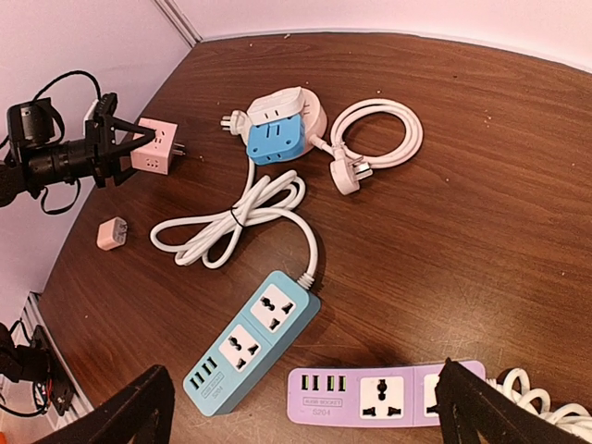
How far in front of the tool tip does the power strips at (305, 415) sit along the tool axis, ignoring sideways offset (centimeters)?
7.7 cm
